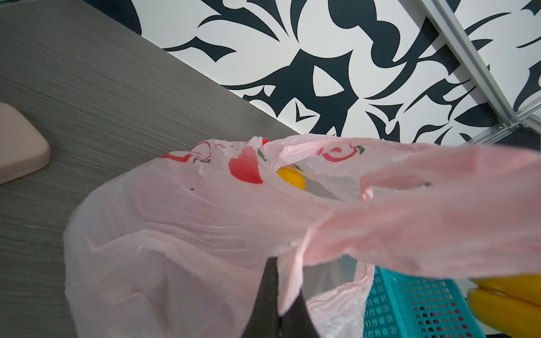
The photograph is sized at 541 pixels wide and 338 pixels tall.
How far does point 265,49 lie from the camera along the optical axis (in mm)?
479

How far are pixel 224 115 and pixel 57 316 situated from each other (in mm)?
356

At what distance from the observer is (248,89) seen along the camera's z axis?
54.0cm

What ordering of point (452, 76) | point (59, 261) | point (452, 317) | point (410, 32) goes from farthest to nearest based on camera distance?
point (452, 76) > point (410, 32) > point (452, 317) > point (59, 261)

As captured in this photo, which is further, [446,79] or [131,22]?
[446,79]

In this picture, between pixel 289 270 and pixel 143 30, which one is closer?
pixel 289 270

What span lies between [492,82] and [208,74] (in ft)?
2.557

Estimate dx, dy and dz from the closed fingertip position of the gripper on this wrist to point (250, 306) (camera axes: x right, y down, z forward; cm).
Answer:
(-1.6, 3.3, 2.2)

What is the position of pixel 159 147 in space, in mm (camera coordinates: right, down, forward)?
(-182, -20, 291)

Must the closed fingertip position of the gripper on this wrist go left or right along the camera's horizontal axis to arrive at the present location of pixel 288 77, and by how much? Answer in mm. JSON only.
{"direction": "right", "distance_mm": 31}

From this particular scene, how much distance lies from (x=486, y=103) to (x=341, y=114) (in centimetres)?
46.5

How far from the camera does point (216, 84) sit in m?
0.476

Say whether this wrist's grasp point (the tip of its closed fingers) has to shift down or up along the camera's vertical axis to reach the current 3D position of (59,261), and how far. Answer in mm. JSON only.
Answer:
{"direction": "down", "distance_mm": 33}

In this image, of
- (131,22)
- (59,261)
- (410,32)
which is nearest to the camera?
(59,261)

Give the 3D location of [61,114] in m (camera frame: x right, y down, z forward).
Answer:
(-0.272, -0.055, 0.238)

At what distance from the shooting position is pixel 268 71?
514mm

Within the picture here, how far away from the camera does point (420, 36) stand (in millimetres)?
474

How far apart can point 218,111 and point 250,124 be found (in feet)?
0.277

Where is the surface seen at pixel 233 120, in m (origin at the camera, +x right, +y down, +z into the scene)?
(-0.103, -0.089, 0.440)

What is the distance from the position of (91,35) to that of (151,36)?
0.129 m

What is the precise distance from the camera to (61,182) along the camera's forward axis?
0.201 meters

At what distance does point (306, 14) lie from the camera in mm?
437

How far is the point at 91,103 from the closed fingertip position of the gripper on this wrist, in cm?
34.1

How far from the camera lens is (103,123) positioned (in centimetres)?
26.1

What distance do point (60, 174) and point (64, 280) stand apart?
105 millimetres

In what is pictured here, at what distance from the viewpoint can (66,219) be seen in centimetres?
18.8

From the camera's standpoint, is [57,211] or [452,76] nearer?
[57,211]
